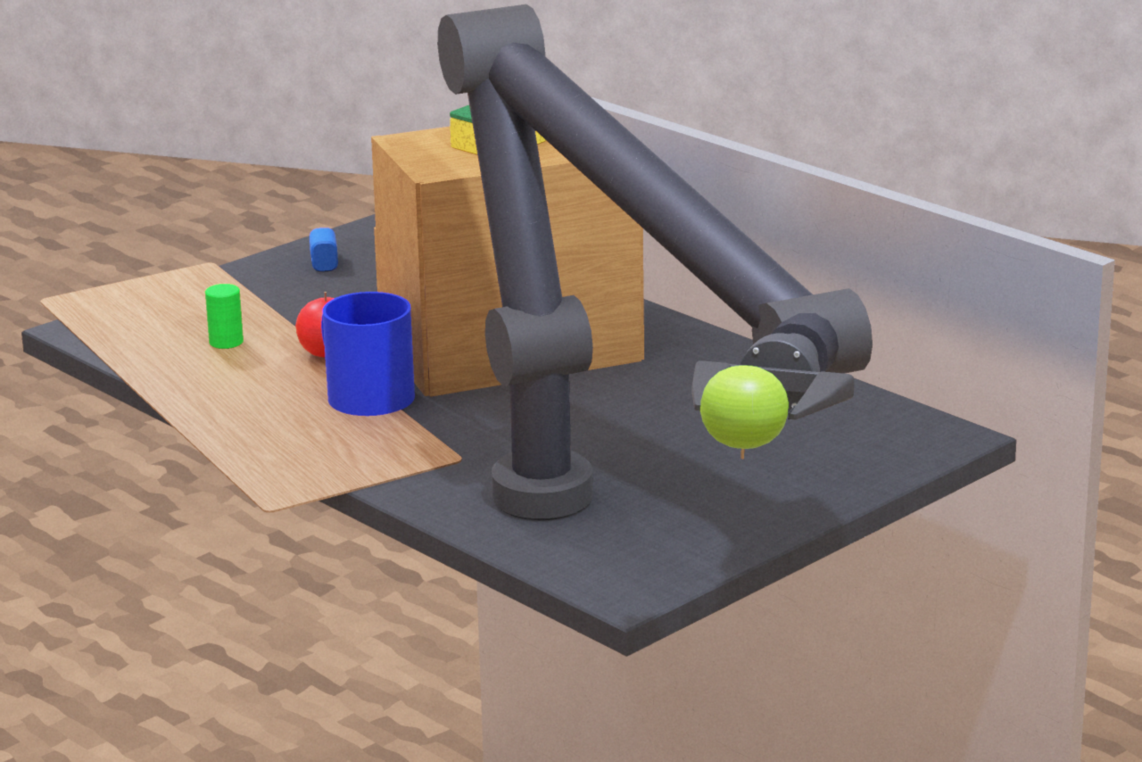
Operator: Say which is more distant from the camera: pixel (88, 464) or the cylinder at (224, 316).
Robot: pixel (88, 464)
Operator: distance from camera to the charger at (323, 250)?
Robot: 3.12 m
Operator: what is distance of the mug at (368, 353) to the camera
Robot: 2.73 m
